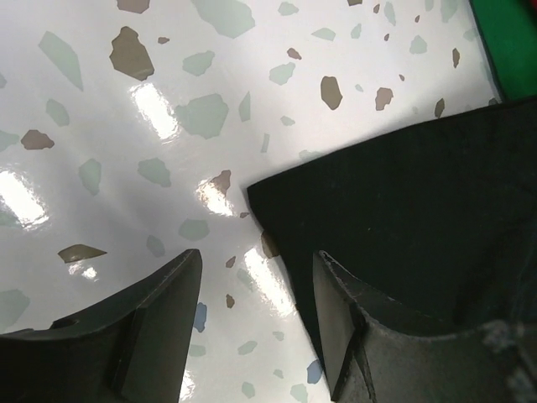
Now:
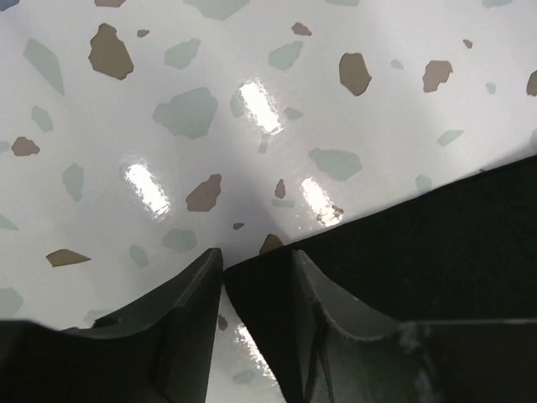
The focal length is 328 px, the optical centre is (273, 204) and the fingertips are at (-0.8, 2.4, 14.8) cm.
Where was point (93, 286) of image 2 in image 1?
[108, 279]
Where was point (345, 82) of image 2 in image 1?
[324, 99]
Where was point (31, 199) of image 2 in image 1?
[42, 194]
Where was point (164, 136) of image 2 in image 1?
[181, 135]
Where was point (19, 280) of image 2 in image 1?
[26, 279]
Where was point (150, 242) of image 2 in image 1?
[166, 232]
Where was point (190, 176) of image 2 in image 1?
[204, 172]
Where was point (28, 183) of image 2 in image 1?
[40, 178]
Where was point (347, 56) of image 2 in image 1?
[326, 78]
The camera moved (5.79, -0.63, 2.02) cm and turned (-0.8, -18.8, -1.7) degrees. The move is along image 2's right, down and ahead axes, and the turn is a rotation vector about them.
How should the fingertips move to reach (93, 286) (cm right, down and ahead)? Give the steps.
In image 1: (108, 279)
Lens distortion: small
Without the rotation = (108, 279) rotated by (0.8, 18.8, 1.7) degrees = (226, 264)
Disparity in x = 226 - 93 = 133 px
Pixels from centre = 226 - 273 = -47 px
Depth = (focal length * move right - pixels from centre * move ahead) / disparity = (328 * 5.79 - (-47) * 2.02) / 133 = (1899.12 - (-94.94)) / 133 = 1994.06 / 133 = 15.0 cm
Right of the camera = (x - centre x) * depth / focal length = (93 - 273) * 15.0 / 328 = -8.2 cm
Down from the camera = (y - centre y) * depth / focal length = (286 - 204) * 15.0 / 328 = 3.8 cm
Offset = (right, down, depth) - fingertips = (-8.2, 3.8, 15.0) - (-0.8, 2.4, 14.8) = (-7.4, 1.4, 0.2) cm
Between the fingers? no
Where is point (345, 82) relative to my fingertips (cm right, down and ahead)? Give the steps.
In image 1: (324, 99)
Lens distortion: small
Without the rotation = (324, 99) rotated by (0.8, 18.8, 1.7) degrees = (449, 85)
Disparity in x = 449 - 345 = 104 px
Pixels from centre = 449 - 273 = 176 px
Depth = (focal length * move right - pixels from centre * move ahead) / disparity = (328 * 5.79 - 176 * 2.02) / 104 = (1899.12 - 355.52) / 104 = 1543.6 / 104 = 14.8 cm
Right of the camera = (x - centre x) * depth / focal length = (345 - 273) * 14.8 / 328 = 3.2 cm
Down from the camera = (y - centre y) * depth / focal length = (82 - 204) * 14.8 / 328 = -5.5 cm
Offset = (right, down, depth) - fingertips = (3.2, -5.5, 14.8) - (-0.8, 2.4, 14.8) = (4.0, -7.9, 0.0) cm
Between the fingers? no
